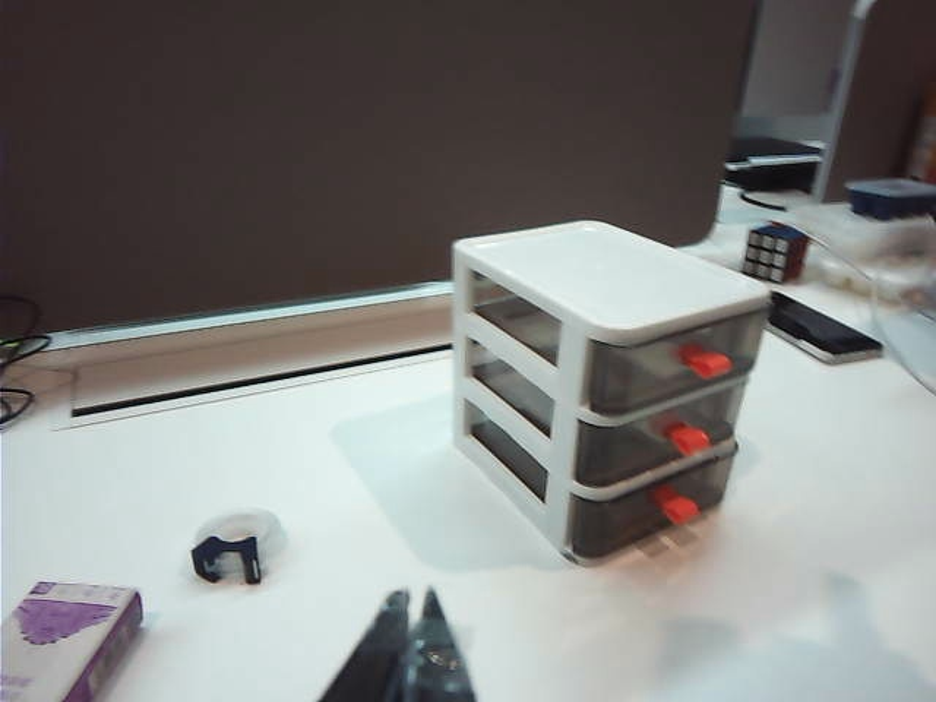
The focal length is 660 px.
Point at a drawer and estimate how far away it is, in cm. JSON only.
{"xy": [607, 293], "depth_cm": 36.9}
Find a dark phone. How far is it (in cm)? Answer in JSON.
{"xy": [827, 326], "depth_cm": 70.4}
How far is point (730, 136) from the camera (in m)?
0.840
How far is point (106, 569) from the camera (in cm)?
38.3
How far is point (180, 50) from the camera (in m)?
0.551
